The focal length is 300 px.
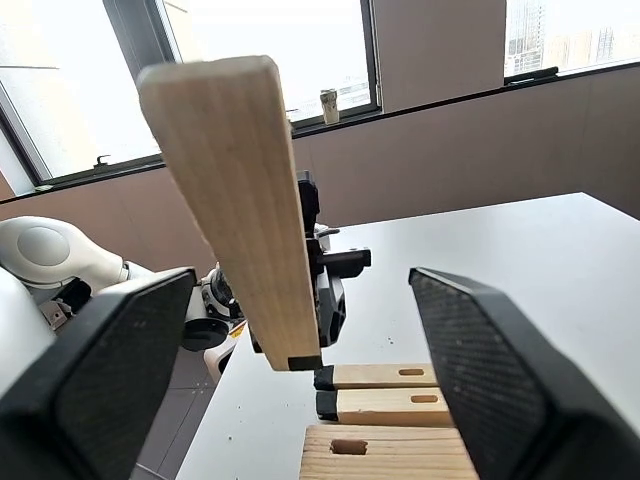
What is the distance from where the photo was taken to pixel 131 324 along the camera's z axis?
70 millimetres

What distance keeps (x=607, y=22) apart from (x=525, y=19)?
319 mm

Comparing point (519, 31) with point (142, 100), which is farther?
point (519, 31)

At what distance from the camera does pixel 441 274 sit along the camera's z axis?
0.089 m

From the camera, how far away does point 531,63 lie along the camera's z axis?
1.237 meters

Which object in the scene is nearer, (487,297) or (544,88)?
(487,297)

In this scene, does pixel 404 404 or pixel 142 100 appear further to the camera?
pixel 404 404

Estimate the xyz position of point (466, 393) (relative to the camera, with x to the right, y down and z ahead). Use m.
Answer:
(0.038, 0.033, 0.073)

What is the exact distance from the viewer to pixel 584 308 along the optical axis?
438 mm

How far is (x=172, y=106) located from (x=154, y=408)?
0.076m

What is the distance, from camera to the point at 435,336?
89 millimetres

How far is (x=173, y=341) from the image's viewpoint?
0.296 feet

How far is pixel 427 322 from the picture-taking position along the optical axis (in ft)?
0.311

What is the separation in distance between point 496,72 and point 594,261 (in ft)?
3.369

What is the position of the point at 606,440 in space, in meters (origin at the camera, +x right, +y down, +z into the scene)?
(0.043, 0.026, 0.043)

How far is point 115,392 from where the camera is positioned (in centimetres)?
6.4

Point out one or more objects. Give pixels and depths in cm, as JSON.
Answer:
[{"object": "leg", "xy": [235, 200], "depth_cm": 8.7}]
